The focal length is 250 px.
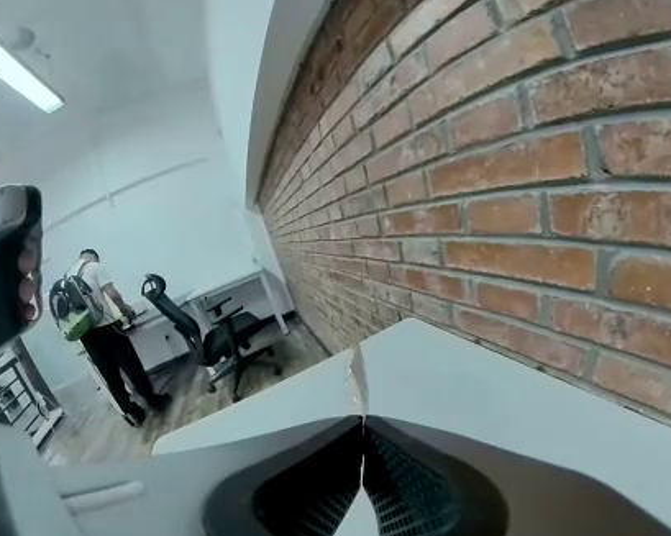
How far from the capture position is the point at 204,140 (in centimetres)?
248.9

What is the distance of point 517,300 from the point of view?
0.27m

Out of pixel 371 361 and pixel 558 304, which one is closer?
pixel 558 304

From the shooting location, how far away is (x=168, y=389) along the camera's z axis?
203.4 cm

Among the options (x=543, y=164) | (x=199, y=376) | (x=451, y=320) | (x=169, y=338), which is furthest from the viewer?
(x=169, y=338)

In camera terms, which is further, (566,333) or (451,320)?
(451,320)

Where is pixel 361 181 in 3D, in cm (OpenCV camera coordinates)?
(5.6, -19.6, 54.6)

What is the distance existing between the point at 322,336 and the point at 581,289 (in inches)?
65.79

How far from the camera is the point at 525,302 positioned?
25.6cm

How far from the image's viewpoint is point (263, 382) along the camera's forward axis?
5.737 ft

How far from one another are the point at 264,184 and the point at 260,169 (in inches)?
12.38

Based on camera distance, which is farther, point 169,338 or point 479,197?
point 169,338

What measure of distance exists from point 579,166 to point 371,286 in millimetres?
560

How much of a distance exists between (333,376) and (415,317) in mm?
229

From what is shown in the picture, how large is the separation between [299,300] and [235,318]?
0.57 meters

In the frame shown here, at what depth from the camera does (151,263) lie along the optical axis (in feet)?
7.77

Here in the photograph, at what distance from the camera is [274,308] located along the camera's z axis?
260.0 cm

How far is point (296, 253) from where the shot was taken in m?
1.55

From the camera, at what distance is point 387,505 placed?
70 millimetres

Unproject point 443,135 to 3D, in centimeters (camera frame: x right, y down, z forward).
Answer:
(14.1, -18.5, 30.1)

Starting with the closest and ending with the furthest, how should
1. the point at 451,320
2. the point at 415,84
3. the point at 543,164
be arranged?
the point at 543,164 → the point at 415,84 → the point at 451,320

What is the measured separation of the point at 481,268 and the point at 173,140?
3.19 meters

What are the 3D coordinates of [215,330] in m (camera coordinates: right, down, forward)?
(-0.963, 0.474, 1.860)
